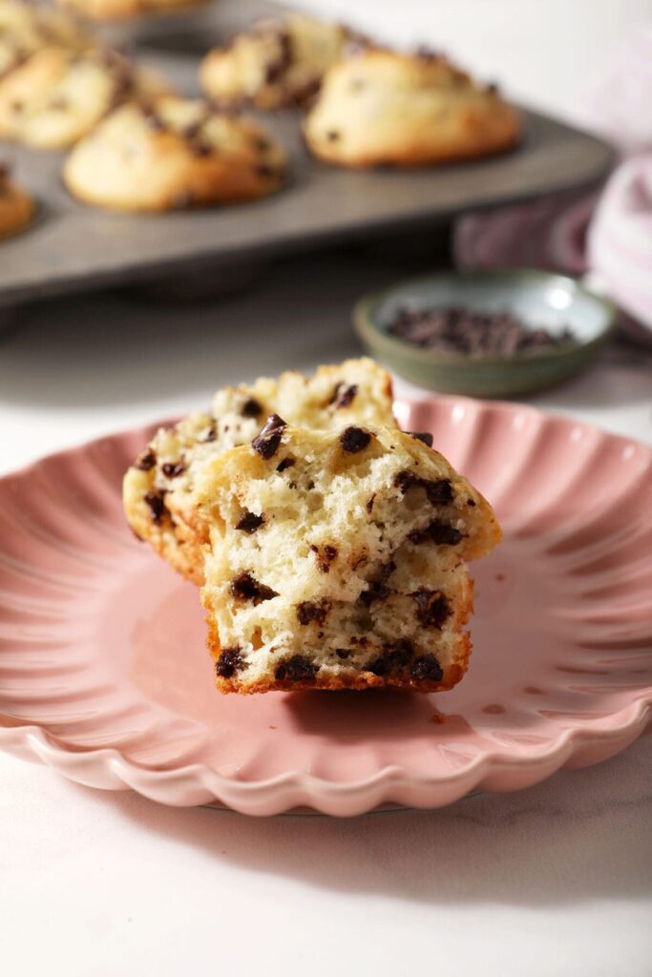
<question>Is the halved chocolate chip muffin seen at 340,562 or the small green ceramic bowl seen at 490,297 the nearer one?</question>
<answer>The halved chocolate chip muffin.</answer>
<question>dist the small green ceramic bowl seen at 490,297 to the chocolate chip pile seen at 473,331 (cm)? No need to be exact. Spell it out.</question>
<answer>Three centimetres.</answer>
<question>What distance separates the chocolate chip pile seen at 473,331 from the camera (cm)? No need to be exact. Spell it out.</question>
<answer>Sixty-three centimetres.</answer>
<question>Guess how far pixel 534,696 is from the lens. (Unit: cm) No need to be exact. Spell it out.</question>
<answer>Forty-four centimetres.</answer>
